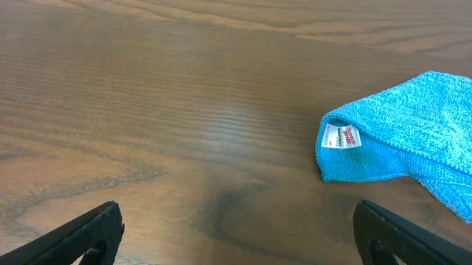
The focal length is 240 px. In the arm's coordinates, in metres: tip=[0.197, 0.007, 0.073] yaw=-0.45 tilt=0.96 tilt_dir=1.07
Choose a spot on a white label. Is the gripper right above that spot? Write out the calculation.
White label: at (341, 136)
Spot straight below the gripper: (226, 241)
Error right in the image ≈ 0.094 m
Error up in the image ≈ 0.080 m
Image right, in the arm's axes = (cos(yaw), sin(yaw)) = (cos(-0.45), sin(-0.45)) = (0.900, -0.435)
Image up, in the arm's axes = (-sin(yaw), cos(yaw)) = (0.435, 0.900)
Move = error right × image right + error up × image up = 0.094 × (0.900, -0.435) + 0.080 × (0.435, 0.900) = (0.119, 0.031) m
Target = tip + move = (0.197, 0.007) + (0.119, 0.031) = (0.316, 0.038) m
Length of the move = √(0.119² + 0.031²) = 0.123 m
Lined up (within 0.02 m)? 0.123 ≥ 0.02, so no
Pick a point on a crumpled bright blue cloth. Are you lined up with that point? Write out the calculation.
Crumpled bright blue cloth: at (413, 147)
Spot straight below the gripper: (226, 241)
Error right in the image ≈ 0.138 m
Error up in the image ≈ 0.062 m
Image right, in the arm's axes = (cos(yaw), sin(yaw)) = (cos(-0.45), sin(-0.45)) = (0.900, -0.435)
Image up, in the arm's axes = (-sin(yaw), cos(yaw)) = (0.435, 0.900)
Move = error right × image right + error up × image up = 0.138 × (0.900, -0.435) + 0.062 × (0.435, 0.900) = (0.151, -0.004) m
Target = tip + move = (0.197, 0.007) + (0.151, -0.004) = (0.348, 0.003) m
Length of the move = √(0.151² + (-0.004)²) = 0.151 m
Lined up (within 0.02 m)? 0.151 ≥ 0.02, so no
